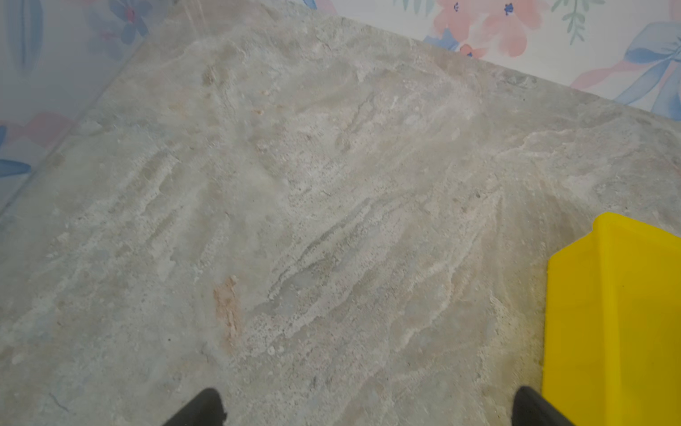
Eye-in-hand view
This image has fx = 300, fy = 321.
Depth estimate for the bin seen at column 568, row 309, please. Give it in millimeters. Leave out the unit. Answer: 231
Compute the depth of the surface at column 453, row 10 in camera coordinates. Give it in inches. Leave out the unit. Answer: 16.1
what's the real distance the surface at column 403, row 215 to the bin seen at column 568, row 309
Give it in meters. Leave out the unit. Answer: 0.163
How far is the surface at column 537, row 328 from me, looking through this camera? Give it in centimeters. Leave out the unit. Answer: 25.9
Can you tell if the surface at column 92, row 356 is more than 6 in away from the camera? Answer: Yes
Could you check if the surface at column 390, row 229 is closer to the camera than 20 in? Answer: Yes
